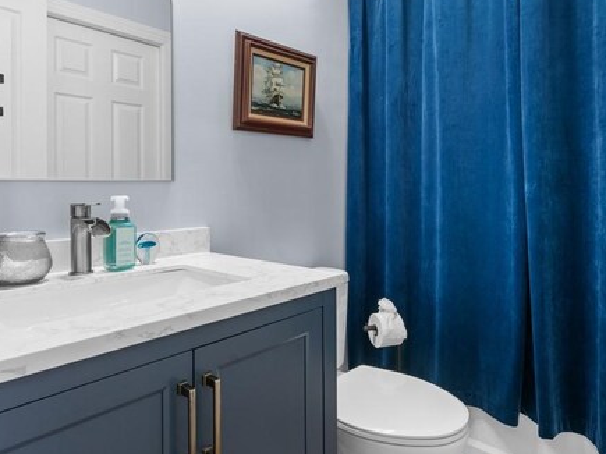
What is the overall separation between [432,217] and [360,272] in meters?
0.44

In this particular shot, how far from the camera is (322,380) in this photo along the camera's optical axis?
1.07 meters

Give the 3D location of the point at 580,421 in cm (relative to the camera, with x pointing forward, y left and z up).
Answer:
(144, -92, -64)

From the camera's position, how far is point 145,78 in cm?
137

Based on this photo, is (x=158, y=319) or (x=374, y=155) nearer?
(x=158, y=319)

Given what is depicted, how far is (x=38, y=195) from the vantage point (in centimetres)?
120

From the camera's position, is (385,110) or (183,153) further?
(385,110)

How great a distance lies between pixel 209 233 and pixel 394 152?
2.78 feet

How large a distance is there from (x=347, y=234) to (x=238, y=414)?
1286 millimetres

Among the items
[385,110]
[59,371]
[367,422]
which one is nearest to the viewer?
[59,371]

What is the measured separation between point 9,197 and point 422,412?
1205 millimetres

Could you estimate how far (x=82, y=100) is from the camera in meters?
1.26

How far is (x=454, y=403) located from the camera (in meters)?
1.35

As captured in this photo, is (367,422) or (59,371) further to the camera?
(367,422)

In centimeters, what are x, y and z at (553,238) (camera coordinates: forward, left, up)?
(142, -81, -4)

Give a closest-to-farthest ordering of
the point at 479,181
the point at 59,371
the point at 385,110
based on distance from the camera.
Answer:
1. the point at 59,371
2. the point at 479,181
3. the point at 385,110

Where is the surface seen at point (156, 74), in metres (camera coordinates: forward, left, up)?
(1.39, 0.41, 0.44)

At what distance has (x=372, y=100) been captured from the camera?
2024 millimetres

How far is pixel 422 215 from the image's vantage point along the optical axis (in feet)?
5.95

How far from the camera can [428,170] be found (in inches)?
70.7

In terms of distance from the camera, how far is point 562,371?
1.44m

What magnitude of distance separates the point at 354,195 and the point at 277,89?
1.91 feet

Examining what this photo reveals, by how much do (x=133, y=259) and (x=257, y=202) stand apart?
562 mm
